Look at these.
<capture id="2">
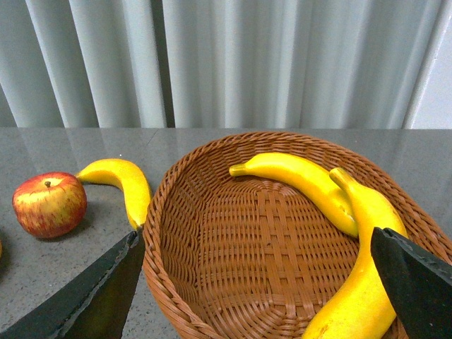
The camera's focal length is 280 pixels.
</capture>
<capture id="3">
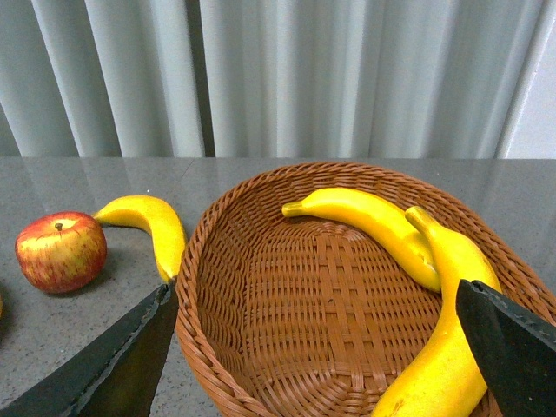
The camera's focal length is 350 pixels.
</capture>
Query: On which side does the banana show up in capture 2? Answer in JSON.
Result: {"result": "left"}
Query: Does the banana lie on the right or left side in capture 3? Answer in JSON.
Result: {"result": "left"}
